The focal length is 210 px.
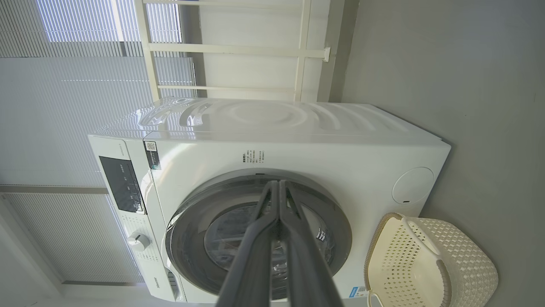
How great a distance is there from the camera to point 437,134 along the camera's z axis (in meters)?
0.511

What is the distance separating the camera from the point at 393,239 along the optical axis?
54.8 centimetres

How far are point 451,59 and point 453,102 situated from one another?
101 mm

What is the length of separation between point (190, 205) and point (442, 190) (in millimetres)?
592

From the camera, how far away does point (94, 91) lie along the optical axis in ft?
3.860

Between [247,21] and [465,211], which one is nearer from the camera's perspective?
[465,211]

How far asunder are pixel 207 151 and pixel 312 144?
0.216 metres

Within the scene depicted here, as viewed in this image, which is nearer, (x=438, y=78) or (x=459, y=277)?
(x=459, y=277)

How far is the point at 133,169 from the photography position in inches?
17.18

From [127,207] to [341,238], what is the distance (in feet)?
1.715

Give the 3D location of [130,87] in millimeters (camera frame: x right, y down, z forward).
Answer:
(-811, -376, 1179)

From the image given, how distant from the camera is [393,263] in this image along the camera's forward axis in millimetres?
576

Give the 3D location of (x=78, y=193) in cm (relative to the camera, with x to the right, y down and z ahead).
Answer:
(-139.4, 29.5, 146.3)

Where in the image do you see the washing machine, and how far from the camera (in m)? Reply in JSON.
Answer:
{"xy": [297, 145], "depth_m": 0.429}

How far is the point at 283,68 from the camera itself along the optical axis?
3.706 feet

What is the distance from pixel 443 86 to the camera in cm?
50.2

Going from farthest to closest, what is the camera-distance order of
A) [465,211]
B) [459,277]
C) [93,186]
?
[93,186] → [465,211] → [459,277]

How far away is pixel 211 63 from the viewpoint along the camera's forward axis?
3.611 ft
